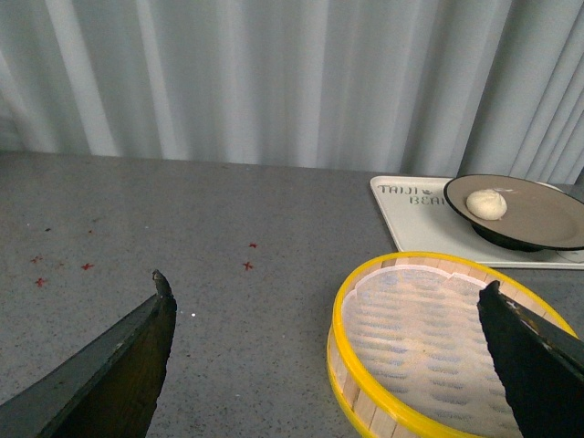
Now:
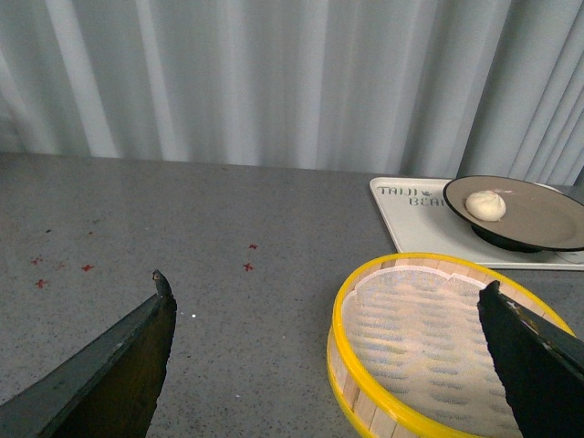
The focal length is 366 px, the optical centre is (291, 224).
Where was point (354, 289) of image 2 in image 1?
[354, 288]
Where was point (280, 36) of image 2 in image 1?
[280, 34]
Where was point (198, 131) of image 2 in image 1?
[198, 130]
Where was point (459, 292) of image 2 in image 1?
[460, 291]
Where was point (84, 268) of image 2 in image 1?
[83, 267]
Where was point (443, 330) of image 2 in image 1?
[443, 330]
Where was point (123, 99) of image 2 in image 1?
[123, 97]
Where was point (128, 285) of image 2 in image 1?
[127, 283]
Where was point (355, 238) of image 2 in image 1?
[355, 237]
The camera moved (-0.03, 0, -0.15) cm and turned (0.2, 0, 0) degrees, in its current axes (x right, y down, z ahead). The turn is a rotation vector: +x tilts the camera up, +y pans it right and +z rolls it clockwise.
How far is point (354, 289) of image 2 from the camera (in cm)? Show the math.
In image 1: (354, 288)
Lens distortion: small
Corrected for the turn = (354, 288) rotated by (-0.2, 0, 0) degrees = (354, 289)
Parallax in x = 354 - 354 = 0 px, too small to triangulate
Depth by eye ~ 38.7 cm
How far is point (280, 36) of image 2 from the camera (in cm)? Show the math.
In image 1: (280, 34)
Lens distortion: small
Corrected for the turn = (280, 34) rotated by (-0.2, 0, 0) degrees = (280, 36)
Parallax in x = 280 - 280 = 0 px, too small to triangulate
Depth by eye ~ 65.3 cm
